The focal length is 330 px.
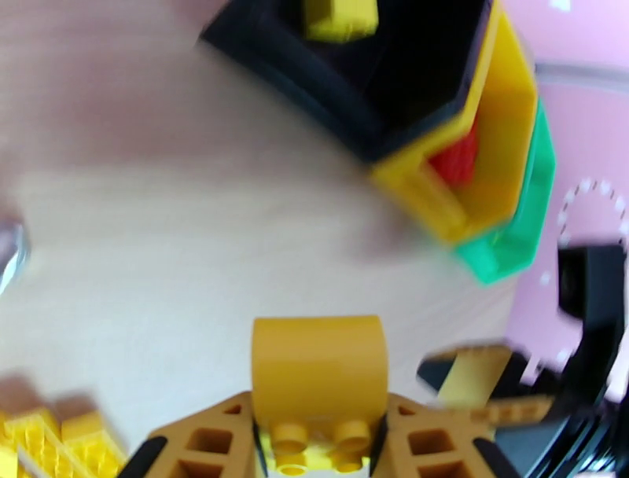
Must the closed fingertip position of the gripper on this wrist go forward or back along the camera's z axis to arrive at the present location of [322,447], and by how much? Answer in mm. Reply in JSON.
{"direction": "back", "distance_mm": 20}

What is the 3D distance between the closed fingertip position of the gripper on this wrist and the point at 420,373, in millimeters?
123

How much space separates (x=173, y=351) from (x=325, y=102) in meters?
0.158

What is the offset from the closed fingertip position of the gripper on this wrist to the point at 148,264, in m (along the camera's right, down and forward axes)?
(-0.088, -0.039, 0.063)

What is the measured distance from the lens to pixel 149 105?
133 mm

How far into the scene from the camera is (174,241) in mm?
159

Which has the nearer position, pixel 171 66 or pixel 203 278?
pixel 171 66

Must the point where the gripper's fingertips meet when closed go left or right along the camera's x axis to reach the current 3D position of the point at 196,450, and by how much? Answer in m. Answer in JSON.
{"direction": "left", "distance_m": 0.033}

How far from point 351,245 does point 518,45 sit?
0.230 metres

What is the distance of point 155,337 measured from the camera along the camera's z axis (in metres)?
0.162

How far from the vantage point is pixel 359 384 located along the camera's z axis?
0.224 ft

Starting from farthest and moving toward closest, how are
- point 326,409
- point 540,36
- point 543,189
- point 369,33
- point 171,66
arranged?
1. point 540,36
2. point 543,189
3. point 369,33
4. point 171,66
5. point 326,409

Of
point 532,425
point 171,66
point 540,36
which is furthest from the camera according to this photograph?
point 540,36

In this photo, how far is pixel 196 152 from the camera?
15.5 cm

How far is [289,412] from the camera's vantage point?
0.066m

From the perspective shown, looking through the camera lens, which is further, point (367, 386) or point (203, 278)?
point (203, 278)

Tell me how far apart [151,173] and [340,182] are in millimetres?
120

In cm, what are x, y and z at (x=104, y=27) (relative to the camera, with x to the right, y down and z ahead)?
(-10.3, -10.6, 10.4)

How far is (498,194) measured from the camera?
0.238 metres

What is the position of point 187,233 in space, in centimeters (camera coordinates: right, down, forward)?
(-6.7, -0.6, 16.3)

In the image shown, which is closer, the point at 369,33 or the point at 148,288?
the point at 148,288

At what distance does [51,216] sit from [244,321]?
0.130 metres

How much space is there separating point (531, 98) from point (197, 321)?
1.092 feet

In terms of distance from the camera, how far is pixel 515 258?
1.045 ft

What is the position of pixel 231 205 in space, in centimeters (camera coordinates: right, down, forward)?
(-4.6, -2.2, 17.4)

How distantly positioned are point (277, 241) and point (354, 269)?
0.237 feet

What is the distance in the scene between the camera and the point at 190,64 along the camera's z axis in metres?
0.139
